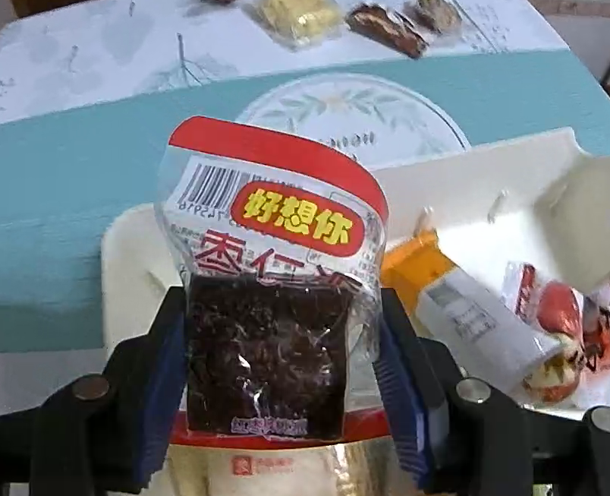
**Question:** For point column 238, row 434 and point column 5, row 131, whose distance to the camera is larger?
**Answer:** point column 5, row 131

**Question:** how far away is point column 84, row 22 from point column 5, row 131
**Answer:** 17.2 centimetres

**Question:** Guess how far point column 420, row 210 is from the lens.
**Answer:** 29.0 centimetres

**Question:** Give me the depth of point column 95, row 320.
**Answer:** 28.9 centimetres

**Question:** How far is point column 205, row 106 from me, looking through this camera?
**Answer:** 37.9 centimetres

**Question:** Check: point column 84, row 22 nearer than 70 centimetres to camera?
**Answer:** yes

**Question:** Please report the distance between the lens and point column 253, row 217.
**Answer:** 11.0 centimetres

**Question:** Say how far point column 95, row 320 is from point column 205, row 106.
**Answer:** 20.1 centimetres

